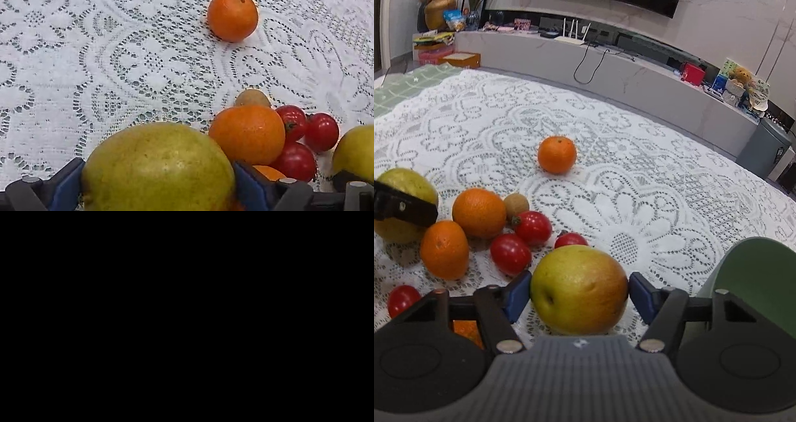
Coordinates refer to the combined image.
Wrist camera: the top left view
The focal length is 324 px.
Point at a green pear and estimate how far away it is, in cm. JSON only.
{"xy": [158, 187], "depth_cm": 11.7}
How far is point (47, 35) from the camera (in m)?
0.219
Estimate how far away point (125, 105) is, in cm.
20.7
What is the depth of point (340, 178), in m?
0.183
